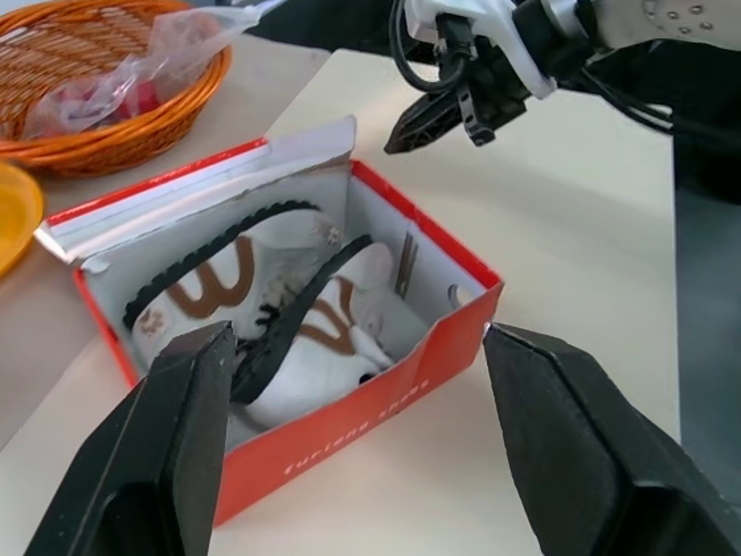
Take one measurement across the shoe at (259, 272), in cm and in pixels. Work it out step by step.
True size ≈ 14.6 cm
Edge pixels: (137, 351), (334, 225)
Size in pixels = √((334 - 137)² + (351 - 225)²) = 234 px
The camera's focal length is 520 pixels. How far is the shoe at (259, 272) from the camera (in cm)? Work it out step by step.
Depth = focal length × true size / size in pixels = 520 × 14.6 / 234 = 32.4 cm
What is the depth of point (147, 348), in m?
0.303
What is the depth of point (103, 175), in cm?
46.9
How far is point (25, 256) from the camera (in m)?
0.410
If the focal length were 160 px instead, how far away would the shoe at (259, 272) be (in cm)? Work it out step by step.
Depth = focal length × true size / size in pixels = 160 × 14.6 / 234 = 10.0 cm
